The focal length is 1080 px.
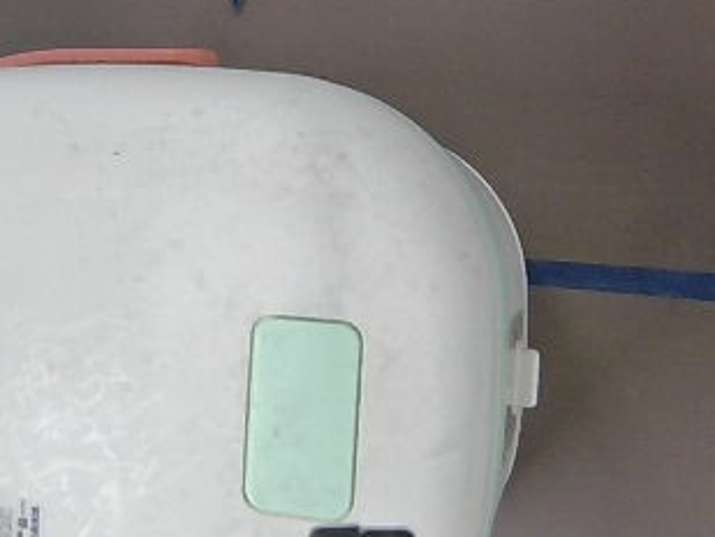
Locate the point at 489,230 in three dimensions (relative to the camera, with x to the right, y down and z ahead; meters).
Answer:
(0.033, -0.010, 0.273)

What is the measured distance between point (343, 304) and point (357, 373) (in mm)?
16

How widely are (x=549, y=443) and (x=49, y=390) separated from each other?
222 millimetres

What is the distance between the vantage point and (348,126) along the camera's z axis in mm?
249

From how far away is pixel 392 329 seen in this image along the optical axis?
0.244 meters

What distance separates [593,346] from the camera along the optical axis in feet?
1.361

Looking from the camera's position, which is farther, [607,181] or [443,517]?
[607,181]

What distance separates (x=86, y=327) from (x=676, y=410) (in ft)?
0.791

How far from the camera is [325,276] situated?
0.244 m

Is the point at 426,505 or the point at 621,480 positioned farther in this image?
the point at 621,480

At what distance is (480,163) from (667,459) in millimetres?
130

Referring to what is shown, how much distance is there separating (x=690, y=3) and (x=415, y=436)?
0.774 ft

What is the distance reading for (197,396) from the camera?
24.9cm

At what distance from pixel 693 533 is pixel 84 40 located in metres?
0.317

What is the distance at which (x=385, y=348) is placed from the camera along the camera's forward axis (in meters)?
0.244

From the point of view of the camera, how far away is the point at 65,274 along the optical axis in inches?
10.07

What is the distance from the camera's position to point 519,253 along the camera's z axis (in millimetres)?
382

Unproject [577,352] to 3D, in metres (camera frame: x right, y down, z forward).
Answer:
(0.083, 0.032, 0.416)

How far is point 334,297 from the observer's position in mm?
244

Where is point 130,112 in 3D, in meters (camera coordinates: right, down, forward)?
(-0.055, -0.038, 0.256)
